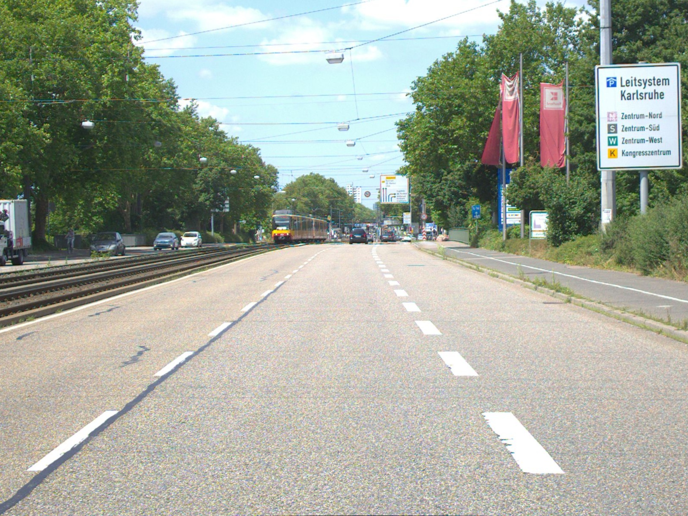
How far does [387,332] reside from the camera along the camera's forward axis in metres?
20.2

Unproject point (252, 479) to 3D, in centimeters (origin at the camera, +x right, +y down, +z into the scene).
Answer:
(-54, 130, 870)

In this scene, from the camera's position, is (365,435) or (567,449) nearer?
(567,449)

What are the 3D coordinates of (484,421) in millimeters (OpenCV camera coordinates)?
(1076, 1240, 11273)

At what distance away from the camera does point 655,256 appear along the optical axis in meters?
37.9

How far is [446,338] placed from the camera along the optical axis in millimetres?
18909

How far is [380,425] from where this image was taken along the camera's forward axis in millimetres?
10930

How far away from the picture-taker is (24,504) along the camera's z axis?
25.9 ft

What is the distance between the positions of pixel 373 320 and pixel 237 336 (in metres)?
3.53

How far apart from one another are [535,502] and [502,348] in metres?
9.72

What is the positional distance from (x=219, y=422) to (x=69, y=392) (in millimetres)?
2373

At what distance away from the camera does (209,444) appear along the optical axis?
10.1 meters

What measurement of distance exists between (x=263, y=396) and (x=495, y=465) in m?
4.05

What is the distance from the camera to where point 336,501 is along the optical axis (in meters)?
7.99

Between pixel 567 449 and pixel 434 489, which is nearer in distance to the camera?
pixel 434 489

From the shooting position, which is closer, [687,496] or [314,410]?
[687,496]

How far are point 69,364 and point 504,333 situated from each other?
6.54 metres

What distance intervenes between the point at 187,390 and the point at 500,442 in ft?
13.0

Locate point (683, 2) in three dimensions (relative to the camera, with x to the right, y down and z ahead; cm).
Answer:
(1574, -1177, 6804)

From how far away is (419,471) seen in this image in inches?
351

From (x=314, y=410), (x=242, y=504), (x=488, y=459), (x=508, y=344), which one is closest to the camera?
(x=242, y=504)

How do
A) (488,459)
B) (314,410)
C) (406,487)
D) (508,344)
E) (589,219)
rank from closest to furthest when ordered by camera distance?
(406,487) < (488,459) < (314,410) < (508,344) < (589,219)

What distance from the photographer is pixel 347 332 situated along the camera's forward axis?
20.2 metres
